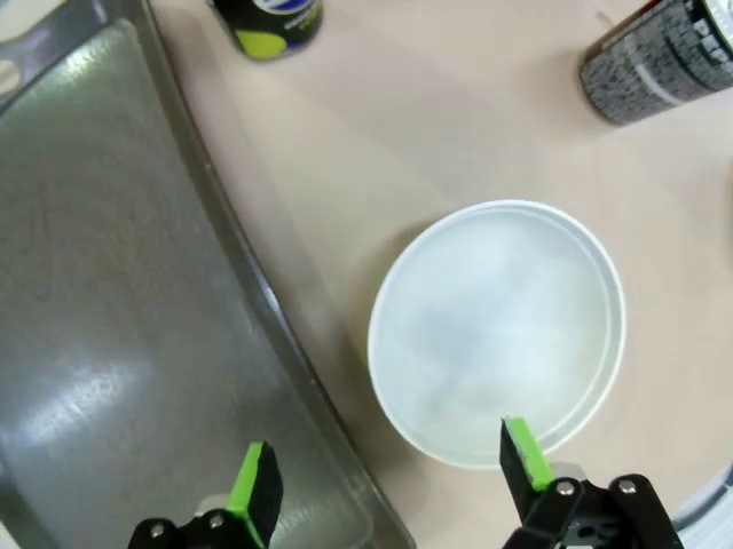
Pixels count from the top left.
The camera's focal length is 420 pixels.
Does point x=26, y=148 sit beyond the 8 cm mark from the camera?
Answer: Yes.
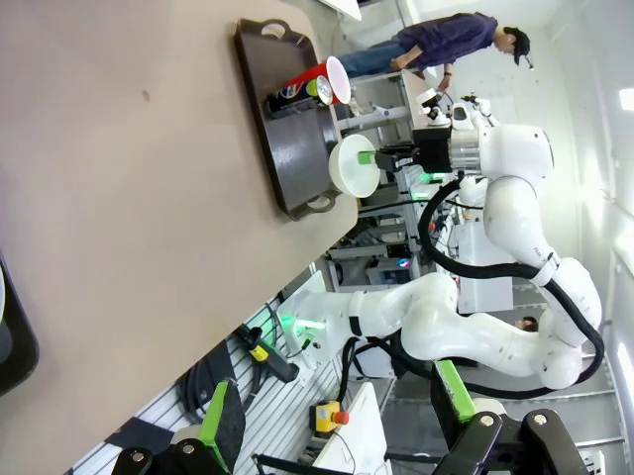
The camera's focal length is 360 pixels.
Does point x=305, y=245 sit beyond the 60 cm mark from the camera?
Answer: Yes.
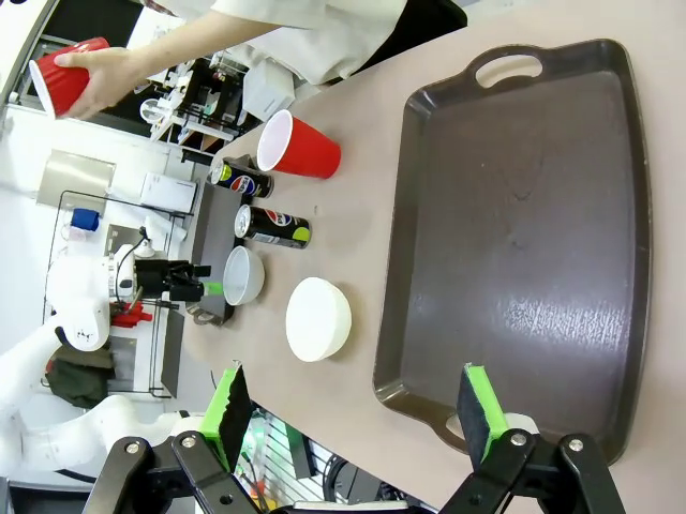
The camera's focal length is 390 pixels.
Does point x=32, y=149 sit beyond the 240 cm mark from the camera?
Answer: Yes.
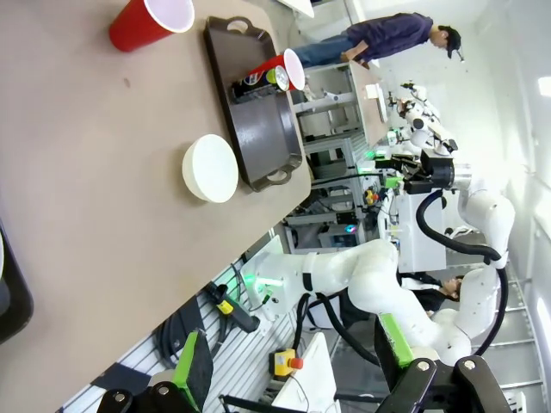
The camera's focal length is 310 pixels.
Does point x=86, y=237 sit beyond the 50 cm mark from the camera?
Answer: No.
